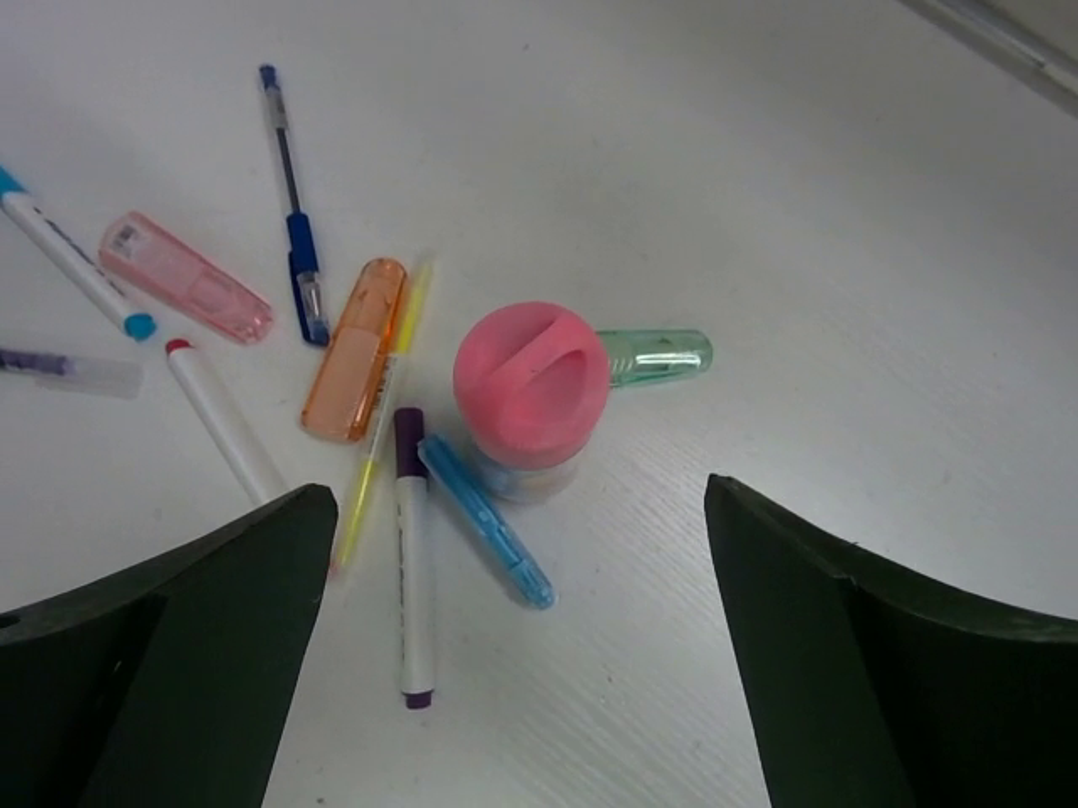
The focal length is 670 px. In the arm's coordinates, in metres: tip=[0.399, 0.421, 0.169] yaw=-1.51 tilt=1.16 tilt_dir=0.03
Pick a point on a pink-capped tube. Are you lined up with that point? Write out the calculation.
Pink-capped tube: at (531, 391)
Spot straight below the gripper: (512, 543)
Error right in the image ≈ 0.003 m
Error up in the image ≈ 0.028 m
Image right, in the arm's axes = (cos(yaw), sin(yaw)) = (cos(-1.51), sin(-1.51)) = (0.061, -0.998)
Image up, in the arm's axes = (-sin(yaw), cos(yaw)) = (0.998, 0.061)
Move = error right × image right + error up × image up = 0.003 × (0.061, -0.998) + 0.028 × (0.998, 0.061) = (0.028, -0.001) m
Goal = tip + move = (0.399, 0.421) + (0.028, -0.001) = (0.427, 0.420) m
Length of the move = √(0.028² + (-0.001)²) = 0.028 m
Lined up (within 0.02 m)? 0.028 ≥ 0.02, so no
